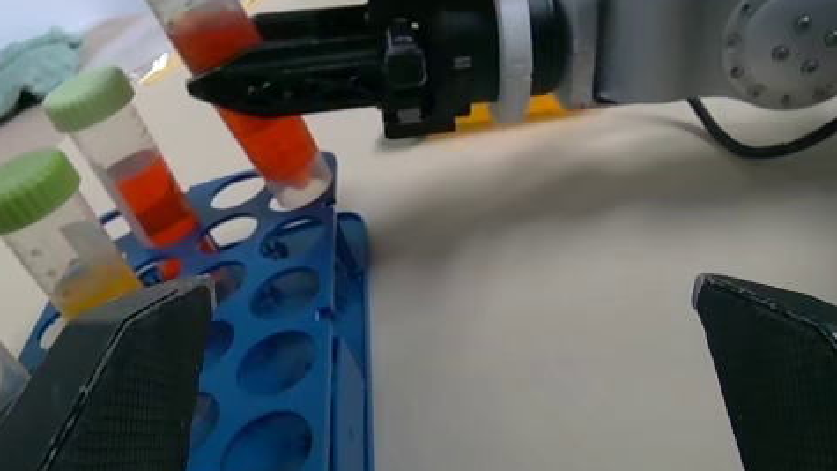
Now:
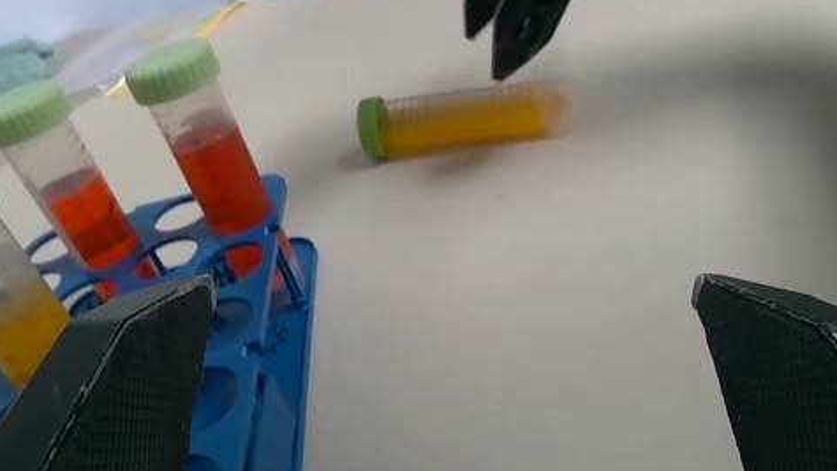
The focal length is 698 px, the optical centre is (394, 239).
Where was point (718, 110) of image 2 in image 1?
hidden
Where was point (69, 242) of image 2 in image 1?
[134, 220]
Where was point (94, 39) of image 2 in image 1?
[122, 29]
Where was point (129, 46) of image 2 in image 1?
[158, 34]
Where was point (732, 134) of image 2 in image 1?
hidden
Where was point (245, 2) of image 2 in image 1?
out of view
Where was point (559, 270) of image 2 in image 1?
[609, 235]
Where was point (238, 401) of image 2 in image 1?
[318, 361]
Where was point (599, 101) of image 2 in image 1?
hidden
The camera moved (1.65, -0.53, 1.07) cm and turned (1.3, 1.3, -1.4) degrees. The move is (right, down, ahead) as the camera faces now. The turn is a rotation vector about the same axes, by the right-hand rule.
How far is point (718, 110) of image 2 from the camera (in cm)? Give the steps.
Same point in image 1: hidden, so can't triangulate
Depth by eye ≈ 35.2 cm
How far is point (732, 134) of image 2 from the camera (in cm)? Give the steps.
Same point in image 1: hidden, so can't triangulate
Depth by eye ≈ 33.1 cm
